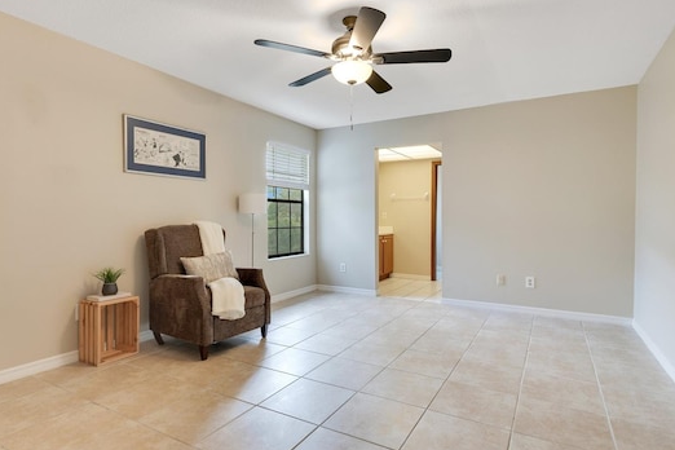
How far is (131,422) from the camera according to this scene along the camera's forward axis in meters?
2.13

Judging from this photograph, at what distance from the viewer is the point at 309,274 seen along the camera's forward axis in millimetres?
5773

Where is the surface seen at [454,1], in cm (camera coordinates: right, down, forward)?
(76, -144, 231)

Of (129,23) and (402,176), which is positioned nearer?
(129,23)

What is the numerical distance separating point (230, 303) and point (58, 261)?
133 cm

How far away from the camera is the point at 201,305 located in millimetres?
3035

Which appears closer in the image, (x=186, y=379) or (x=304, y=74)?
(x=186, y=379)

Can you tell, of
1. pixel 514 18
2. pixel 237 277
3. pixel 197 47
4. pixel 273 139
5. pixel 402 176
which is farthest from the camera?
pixel 402 176

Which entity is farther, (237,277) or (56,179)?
(237,277)

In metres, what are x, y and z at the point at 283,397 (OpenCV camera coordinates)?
(-0.34, 1.10, 2.41)

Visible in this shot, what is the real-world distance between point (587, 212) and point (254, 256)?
3957mm

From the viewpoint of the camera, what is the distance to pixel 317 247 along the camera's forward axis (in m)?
5.88

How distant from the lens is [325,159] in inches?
228

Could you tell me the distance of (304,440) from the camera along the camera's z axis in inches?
76.9

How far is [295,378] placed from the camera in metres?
2.70

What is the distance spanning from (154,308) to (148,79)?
2.12 m

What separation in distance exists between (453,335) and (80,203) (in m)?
3.50

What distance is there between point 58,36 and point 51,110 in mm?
580

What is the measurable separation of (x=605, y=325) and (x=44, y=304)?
5.19m

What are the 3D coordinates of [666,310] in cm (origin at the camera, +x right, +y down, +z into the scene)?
(253, 66, 280)

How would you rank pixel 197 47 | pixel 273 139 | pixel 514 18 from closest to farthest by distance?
pixel 514 18, pixel 197 47, pixel 273 139

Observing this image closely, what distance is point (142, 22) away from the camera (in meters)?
2.65

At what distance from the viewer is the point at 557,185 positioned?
419 centimetres
